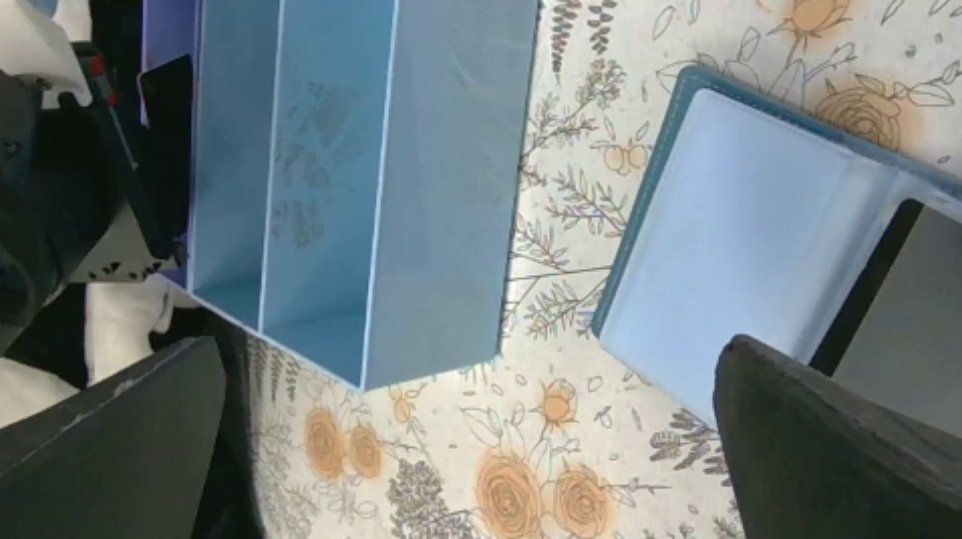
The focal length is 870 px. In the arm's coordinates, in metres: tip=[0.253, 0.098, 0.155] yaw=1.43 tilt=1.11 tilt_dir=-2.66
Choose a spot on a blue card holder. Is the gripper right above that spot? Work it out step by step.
Blue card holder: pixel (771, 194)
Spot straight below the gripper: (855, 289)
Gap right in the image ~ -0.025 m
Gap up in the image ~ 0.027 m
Image right, in the arm's axes = (cos(yaw), sin(yaw)) = (cos(1.43), sin(1.43)) = (0.140, 0.990)
Image up, in the arm's axes = (-sin(yaw), cos(yaw)) = (-0.990, 0.140)
Move = gap right * image right + gap up * image up = -0.025 * (0.140, 0.990) + 0.027 * (-0.990, 0.140) = (-0.030, -0.021) m
Goal = tip + move = (0.253, 0.098) + (-0.030, -0.021) = (0.223, 0.077) m
Length of the move = sqrt((-0.030)**2 + (-0.021)**2) = 0.037 m
Lined up (within 0.02 m)? 0.037 >= 0.02, so no
